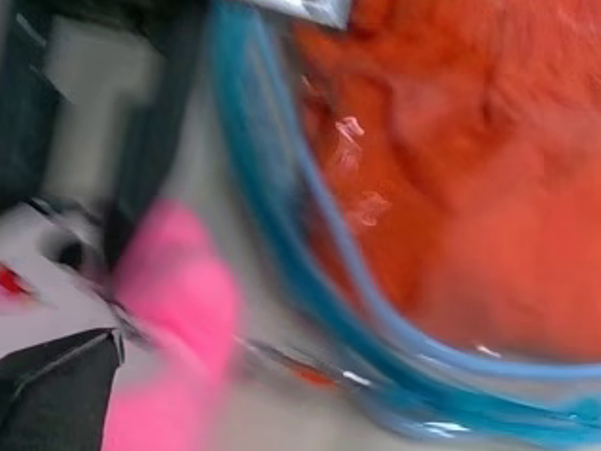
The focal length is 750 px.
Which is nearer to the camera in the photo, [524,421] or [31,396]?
[31,396]

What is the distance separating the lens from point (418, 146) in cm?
24.3

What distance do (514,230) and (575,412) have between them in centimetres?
5.8

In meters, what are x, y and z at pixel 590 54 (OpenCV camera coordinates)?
(0.112, -0.066, 0.288)

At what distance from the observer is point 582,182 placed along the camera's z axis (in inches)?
9.72

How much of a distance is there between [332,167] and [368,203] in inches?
0.66

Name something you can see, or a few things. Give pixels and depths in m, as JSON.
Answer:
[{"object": "cloth", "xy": [516, 154], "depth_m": 0.249}]

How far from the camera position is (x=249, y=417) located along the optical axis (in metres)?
0.202

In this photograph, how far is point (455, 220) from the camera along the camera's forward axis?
0.228 meters

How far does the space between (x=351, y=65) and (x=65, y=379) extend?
202mm

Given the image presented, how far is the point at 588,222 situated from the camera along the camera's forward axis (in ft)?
0.777

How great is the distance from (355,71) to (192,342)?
128 mm

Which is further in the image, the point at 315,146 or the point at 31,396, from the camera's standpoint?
the point at 315,146

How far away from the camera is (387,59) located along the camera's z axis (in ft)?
0.892

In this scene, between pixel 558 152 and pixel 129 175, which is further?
pixel 558 152

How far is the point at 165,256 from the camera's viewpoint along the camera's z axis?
0.584ft

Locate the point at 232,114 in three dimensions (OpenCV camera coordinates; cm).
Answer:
(-2.2, -3.6, 25.3)

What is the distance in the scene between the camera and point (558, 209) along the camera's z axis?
0.237m
